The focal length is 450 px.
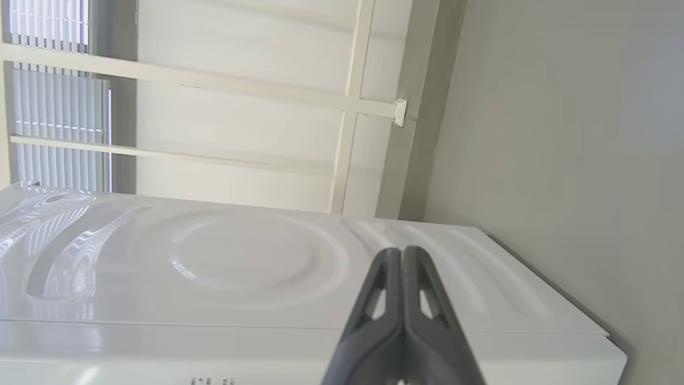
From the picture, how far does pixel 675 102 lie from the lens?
449 mm

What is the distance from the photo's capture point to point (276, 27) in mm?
1083

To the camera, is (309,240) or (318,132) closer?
(309,240)

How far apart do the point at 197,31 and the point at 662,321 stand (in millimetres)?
1045

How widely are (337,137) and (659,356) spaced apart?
0.86 metres

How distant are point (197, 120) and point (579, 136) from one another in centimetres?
86.5

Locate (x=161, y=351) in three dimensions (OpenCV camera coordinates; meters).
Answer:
(-0.143, 0.127, 0.377)

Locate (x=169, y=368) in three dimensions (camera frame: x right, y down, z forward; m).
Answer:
(-0.134, 0.138, 0.370)

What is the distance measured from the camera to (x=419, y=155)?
3.561 feet

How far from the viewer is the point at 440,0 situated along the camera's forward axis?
956mm

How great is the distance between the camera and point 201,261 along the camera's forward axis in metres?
0.52

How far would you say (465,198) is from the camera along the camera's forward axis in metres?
0.95

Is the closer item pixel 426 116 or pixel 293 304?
pixel 293 304

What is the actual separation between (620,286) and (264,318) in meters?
0.41

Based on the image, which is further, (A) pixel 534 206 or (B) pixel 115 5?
(B) pixel 115 5

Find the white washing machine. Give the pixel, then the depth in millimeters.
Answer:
[217, 290], 475 millimeters

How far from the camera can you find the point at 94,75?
1081mm

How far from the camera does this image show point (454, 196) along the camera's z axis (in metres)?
1.01
